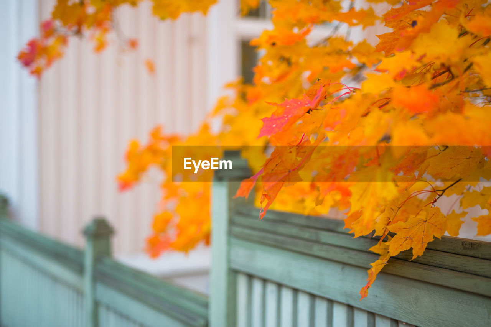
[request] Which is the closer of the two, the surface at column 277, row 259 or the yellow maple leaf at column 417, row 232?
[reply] the yellow maple leaf at column 417, row 232
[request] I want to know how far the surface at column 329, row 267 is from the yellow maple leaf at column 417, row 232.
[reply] about 8.9 inches
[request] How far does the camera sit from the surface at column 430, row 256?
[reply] about 38.7 inches
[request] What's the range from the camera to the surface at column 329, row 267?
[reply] about 43.7 inches
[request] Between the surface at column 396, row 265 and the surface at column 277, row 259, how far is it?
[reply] about 11.1 inches
